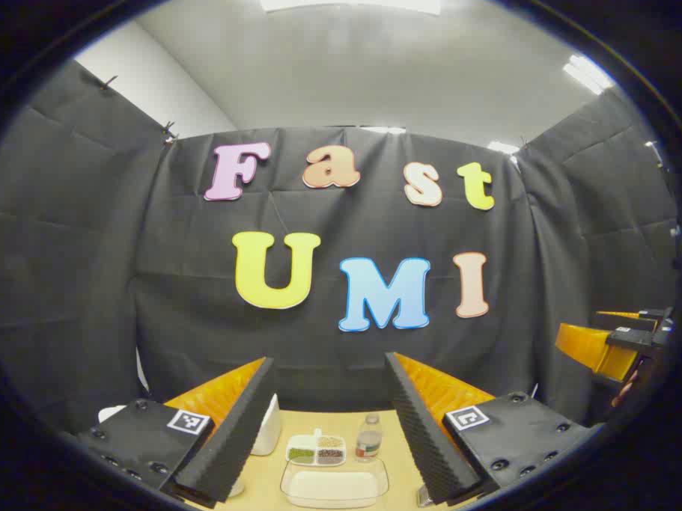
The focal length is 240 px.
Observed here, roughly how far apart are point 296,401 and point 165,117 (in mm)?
2356

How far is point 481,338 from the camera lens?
0.832 meters

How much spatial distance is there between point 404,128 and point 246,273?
8.637 feet

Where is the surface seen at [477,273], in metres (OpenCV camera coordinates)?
(0.598, 0.089, 0.914)

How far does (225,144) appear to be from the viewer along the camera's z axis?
38.42 inches

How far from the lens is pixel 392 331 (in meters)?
0.875

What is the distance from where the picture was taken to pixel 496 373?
67.0 centimetres

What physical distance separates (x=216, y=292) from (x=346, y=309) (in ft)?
1.711

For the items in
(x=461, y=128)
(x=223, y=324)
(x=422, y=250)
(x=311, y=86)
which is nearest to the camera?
(x=223, y=324)

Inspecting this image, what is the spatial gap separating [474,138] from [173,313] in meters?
3.440

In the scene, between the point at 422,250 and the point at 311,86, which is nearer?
the point at 422,250

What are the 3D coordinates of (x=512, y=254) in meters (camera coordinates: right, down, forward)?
(0.769, -0.007, 0.866)

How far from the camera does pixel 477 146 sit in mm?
1047

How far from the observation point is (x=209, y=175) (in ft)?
3.077

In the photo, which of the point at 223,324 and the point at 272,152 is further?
the point at 272,152

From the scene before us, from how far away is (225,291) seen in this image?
84.9cm

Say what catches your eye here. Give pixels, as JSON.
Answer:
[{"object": "rice tray", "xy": [334, 485]}, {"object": "table", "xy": [268, 498]}]

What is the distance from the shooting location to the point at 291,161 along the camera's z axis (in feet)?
3.240
